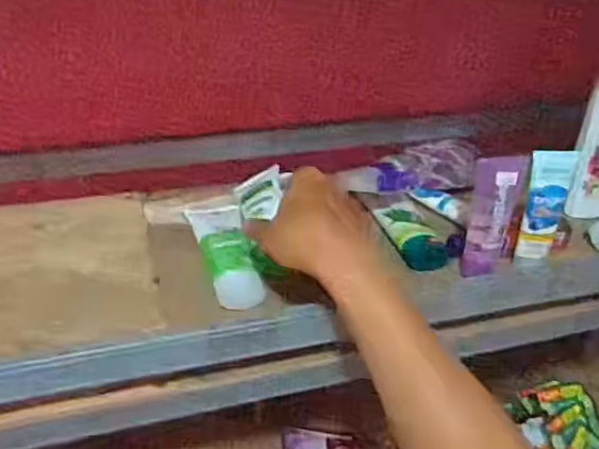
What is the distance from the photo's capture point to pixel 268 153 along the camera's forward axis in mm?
886

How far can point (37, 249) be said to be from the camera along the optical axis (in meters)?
0.674

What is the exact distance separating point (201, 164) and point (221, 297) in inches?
12.59

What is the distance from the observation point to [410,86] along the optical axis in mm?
856

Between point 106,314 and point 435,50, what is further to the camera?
point 435,50

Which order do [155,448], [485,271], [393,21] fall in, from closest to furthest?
[485,271], [393,21], [155,448]

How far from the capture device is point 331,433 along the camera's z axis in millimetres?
966

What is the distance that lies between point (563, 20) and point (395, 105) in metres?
0.223

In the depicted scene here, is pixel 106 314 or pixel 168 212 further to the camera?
pixel 168 212

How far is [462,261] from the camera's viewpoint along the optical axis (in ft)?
2.245

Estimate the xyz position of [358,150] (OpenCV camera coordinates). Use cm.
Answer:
(7.7, -9.7, 86.5)

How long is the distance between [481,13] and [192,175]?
419 millimetres

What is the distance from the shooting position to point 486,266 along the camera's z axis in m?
0.678

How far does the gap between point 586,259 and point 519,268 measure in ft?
0.310

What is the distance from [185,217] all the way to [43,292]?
162 millimetres

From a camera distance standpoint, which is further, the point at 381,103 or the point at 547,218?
the point at 381,103

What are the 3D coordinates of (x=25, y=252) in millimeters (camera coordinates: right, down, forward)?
(-280, 29, 669)

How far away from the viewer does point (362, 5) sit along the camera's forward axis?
2.716 feet

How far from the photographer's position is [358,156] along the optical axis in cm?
86.5

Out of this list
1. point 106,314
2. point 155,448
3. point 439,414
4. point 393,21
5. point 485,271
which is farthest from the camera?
point 155,448

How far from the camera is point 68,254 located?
66.9 cm

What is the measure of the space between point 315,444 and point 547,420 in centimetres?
33.3

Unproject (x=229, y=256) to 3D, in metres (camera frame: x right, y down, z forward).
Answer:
(-0.068, 0.031, 0.635)
